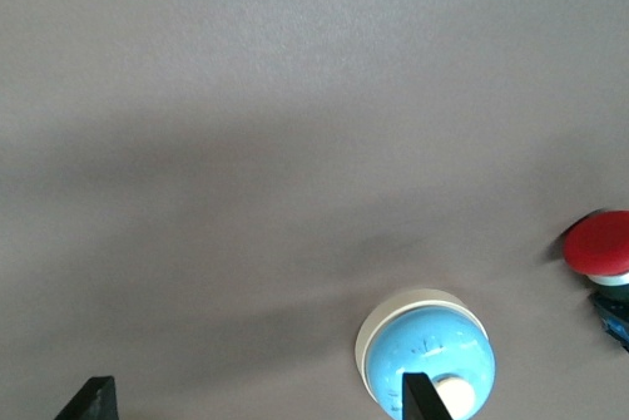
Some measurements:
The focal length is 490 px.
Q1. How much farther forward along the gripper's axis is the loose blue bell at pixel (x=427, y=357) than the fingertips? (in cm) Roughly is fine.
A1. 4 cm

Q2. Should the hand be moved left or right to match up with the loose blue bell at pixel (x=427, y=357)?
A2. right

